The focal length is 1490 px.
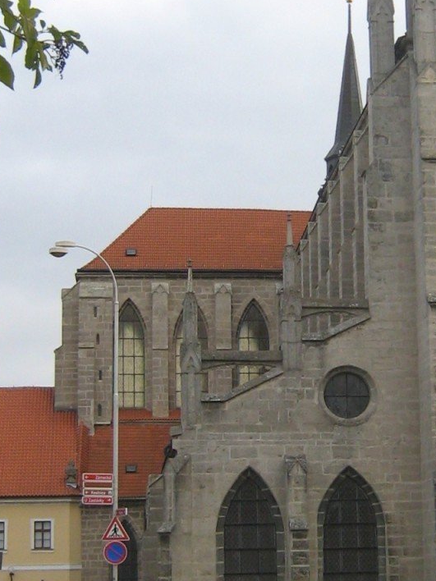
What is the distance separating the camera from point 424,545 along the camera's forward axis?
38.1 m

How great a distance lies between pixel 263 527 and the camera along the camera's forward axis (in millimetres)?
38869

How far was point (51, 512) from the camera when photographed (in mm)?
53370

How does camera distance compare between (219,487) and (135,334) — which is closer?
(219,487)

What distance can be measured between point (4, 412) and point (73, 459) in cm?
442

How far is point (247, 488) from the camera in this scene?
3888 cm

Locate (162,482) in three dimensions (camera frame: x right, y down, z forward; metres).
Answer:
(-1.49, 5.22, 40.83)

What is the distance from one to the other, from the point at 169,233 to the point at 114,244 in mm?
2467

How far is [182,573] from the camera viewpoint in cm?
3835

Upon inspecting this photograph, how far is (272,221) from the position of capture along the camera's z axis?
66015 millimetres

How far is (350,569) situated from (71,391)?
21975 mm

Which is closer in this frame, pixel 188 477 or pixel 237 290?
pixel 188 477

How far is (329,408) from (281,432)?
4.75ft

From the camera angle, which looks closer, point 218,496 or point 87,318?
point 218,496

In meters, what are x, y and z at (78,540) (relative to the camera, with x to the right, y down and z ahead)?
(-4.87, 8.76, 52.81)

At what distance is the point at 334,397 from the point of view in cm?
3934

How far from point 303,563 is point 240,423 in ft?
12.9

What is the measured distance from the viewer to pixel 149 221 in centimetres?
6495

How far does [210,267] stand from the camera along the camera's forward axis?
61.5 metres

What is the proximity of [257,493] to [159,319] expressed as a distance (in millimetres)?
20964

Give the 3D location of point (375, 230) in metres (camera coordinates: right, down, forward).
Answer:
(4.24, -1.62, 39.81)
